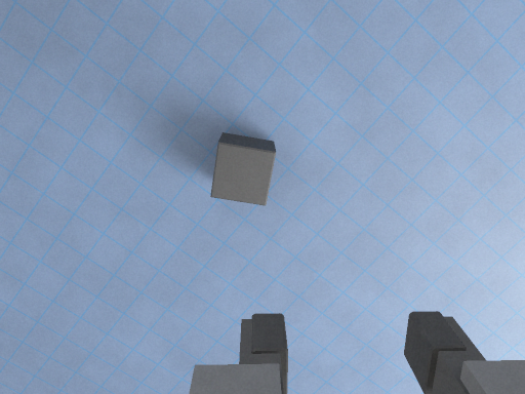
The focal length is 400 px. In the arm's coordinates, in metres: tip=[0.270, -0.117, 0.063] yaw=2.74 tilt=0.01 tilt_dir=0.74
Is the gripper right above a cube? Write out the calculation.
Cube: pixel (243, 168)
Going straight down, the gripper lands at: (307, 217)
Offset right in the image: about -0.036 m
Offset up in the image: about 0.037 m
Image right, in the arm's axes = (cos(yaw), sin(yaw)) = (cos(2.74), sin(2.74)) = (-0.920, 0.391)
Image up, in the arm's axes = (-sin(yaw), cos(yaw)) = (-0.391, -0.920)
Move = offset right * image right + offset up * image up = -0.036 * (-0.920, 0.391) + 0.037 * (-0.391, -0.920) = (0.019, -0.048) m
Target = tip + move = (0.270, -0.117) + (0.019, -0.048) = (0.289, -0.165) m
Distance to move = sqrt(0.019^2 + (-0.048)^2) = 0.052 m
Lined up (within 0.02 m)? 0.052 >= 0.02, so no
